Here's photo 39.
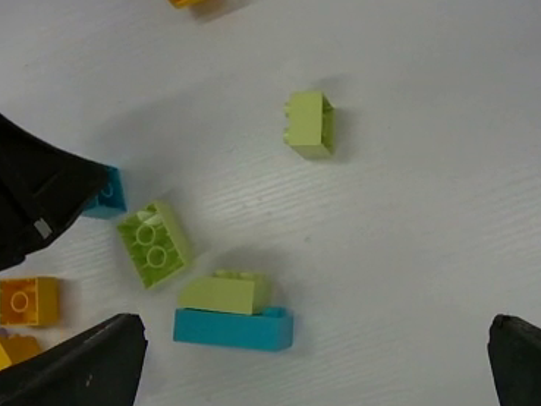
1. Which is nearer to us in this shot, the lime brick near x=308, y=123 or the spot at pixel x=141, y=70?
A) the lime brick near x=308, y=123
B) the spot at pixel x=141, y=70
A
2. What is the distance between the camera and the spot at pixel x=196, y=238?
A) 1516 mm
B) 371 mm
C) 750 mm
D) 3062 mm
B
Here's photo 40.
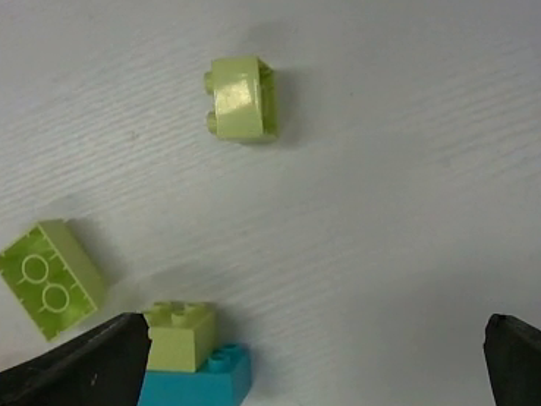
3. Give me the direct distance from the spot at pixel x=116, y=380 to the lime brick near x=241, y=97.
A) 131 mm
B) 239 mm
A
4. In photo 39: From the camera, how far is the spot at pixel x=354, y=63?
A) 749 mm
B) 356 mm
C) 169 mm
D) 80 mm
B
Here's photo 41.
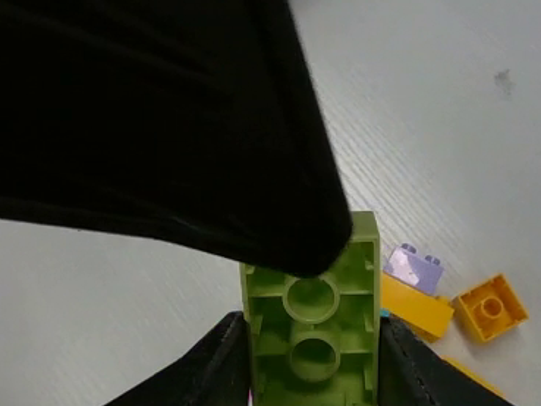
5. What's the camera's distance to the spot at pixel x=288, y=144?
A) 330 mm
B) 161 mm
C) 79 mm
C
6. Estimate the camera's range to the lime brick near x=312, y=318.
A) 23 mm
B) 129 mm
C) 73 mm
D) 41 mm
B
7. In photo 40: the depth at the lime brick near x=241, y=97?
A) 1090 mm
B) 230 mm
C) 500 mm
B
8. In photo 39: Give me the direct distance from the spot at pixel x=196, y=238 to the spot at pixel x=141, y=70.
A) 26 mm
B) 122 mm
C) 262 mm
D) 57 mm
B
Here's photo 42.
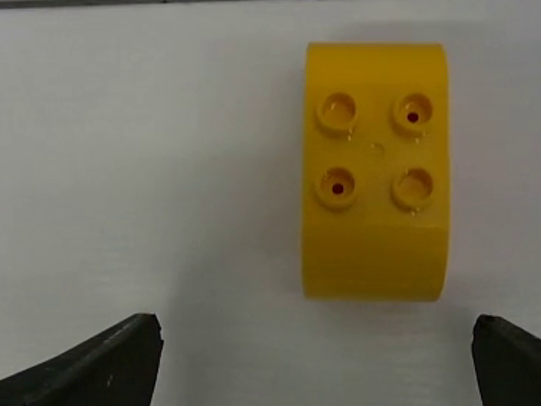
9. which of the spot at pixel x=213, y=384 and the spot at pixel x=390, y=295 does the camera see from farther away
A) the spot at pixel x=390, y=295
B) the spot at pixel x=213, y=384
B
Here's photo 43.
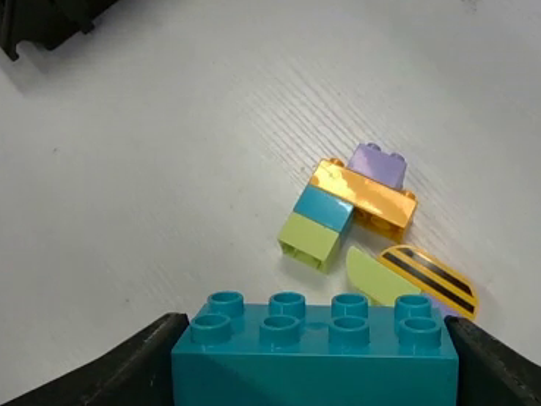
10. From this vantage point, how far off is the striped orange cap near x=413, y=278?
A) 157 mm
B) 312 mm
B
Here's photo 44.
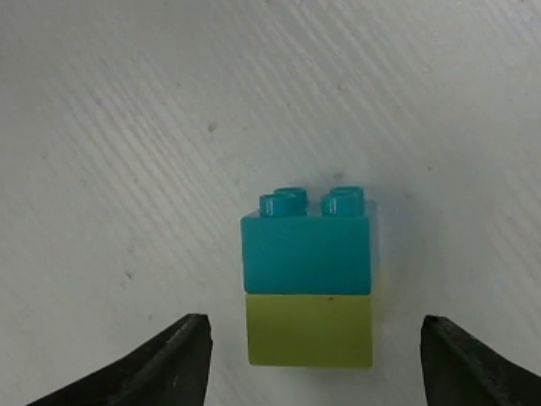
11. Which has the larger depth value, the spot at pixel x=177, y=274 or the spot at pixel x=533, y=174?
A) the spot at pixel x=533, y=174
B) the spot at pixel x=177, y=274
B
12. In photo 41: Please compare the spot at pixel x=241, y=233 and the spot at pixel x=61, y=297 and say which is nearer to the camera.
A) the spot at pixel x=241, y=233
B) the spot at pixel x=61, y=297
A
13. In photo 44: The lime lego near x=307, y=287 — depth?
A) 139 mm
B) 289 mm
A
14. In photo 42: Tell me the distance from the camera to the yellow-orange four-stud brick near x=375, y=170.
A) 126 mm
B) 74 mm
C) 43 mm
A
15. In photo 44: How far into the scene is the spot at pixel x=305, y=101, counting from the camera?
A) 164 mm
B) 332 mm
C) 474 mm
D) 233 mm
A
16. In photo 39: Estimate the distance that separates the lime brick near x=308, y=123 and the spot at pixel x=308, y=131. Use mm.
4 mm
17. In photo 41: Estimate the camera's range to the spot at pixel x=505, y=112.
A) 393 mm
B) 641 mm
A
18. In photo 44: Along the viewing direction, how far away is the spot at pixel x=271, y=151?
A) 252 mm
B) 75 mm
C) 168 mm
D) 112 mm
C
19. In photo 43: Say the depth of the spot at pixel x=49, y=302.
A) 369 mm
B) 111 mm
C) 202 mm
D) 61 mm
A
